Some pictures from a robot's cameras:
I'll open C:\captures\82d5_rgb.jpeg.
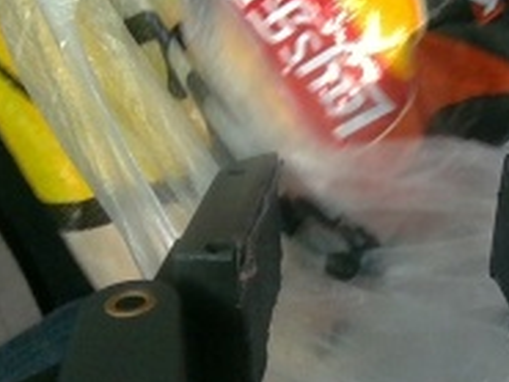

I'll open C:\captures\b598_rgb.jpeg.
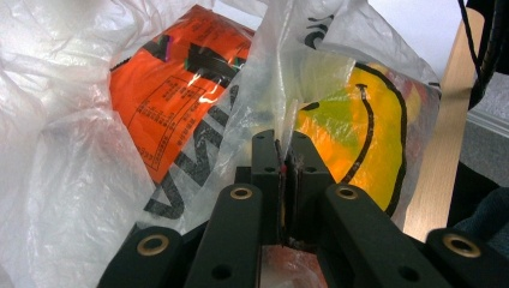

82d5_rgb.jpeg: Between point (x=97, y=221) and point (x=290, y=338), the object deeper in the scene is point (x=97, y=221).
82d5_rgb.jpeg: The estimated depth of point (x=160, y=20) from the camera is 13.6 cm.
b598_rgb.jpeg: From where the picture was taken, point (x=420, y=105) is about 15.4 cm away.
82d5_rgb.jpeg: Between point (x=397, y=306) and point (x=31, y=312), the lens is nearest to point (x=397, y=306).
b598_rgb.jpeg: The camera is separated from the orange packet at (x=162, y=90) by 14.2 cm.
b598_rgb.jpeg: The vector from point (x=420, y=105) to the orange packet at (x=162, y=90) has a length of 14.9 cm.
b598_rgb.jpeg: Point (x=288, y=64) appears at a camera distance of 13.2 cm.
